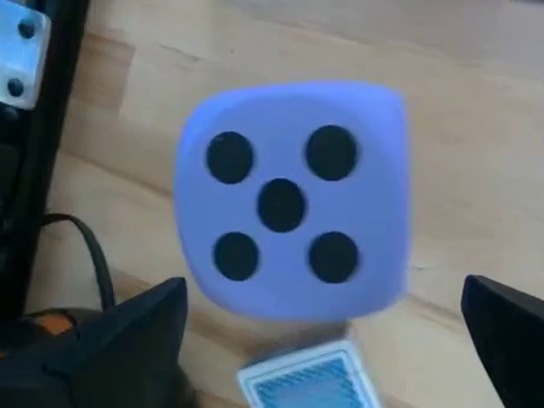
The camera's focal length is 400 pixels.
Q: Ignore everything else; how wide is the purple die near <291, 201>? Reply in plain English.
A: 76 mm
Q: From where this photo was taken, how far away is the purple die near <291, 201>? Reply in plain English.
A: I'd estimate 125 mm.
